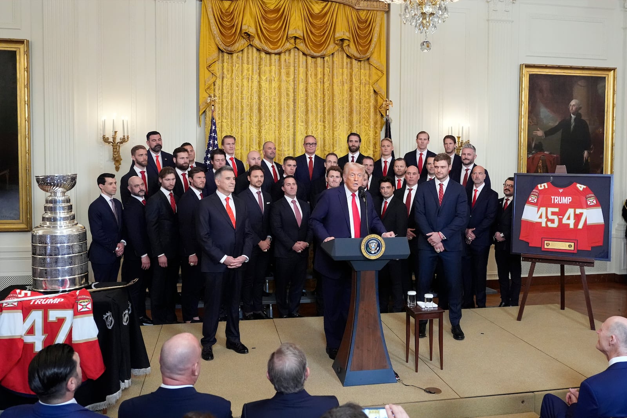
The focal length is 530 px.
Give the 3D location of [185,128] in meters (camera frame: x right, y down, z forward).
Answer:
(-1.89, -1.19, 7.76)

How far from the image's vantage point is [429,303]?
4.52m

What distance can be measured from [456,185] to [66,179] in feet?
11.7

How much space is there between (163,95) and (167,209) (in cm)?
259

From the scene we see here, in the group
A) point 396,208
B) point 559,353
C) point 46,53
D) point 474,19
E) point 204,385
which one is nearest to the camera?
point 204,385

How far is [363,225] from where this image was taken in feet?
15.4

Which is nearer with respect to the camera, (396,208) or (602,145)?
(396,208)

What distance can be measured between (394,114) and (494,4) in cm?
250

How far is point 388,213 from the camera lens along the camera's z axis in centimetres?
609

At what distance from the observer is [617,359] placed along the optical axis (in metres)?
2.86

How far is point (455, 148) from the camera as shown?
8.16 meters

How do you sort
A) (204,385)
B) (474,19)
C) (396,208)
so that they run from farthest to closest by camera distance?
(474,19) > (396,208) > (204,385)

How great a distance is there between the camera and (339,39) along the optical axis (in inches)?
326

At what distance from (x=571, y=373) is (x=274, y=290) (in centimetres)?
378

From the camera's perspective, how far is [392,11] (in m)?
8.38

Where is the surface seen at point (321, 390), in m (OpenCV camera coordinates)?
(0.06, 1.39, 4.04)

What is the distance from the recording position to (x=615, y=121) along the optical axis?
29.5 ft

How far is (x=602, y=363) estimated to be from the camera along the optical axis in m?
4.64

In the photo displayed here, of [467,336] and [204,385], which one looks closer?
[204,385]

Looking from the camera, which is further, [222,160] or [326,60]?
[326,60]

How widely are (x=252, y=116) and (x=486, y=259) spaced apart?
4045 millimetres

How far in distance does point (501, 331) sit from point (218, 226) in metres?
3.11

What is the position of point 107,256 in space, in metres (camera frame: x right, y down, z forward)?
(-2.19, 0.51, 5.60)
